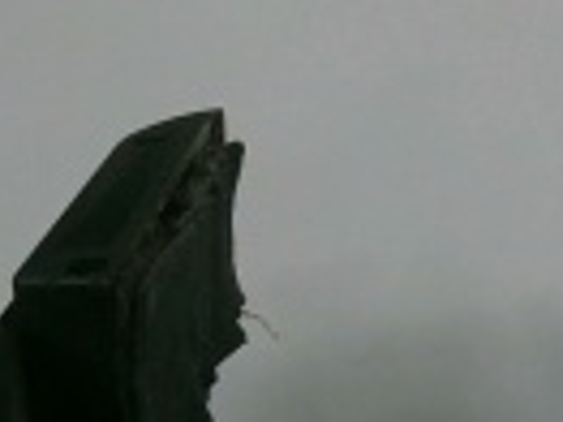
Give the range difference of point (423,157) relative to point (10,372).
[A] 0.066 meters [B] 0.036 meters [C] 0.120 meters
[C]
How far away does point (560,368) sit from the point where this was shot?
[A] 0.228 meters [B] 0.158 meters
[B]
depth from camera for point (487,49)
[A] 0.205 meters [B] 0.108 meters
[A]
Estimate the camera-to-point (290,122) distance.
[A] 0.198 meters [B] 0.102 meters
[A]
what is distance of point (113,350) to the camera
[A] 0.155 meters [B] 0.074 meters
[B]
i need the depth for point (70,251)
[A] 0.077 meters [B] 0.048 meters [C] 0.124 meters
[A]
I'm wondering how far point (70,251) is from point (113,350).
0.009 meters.
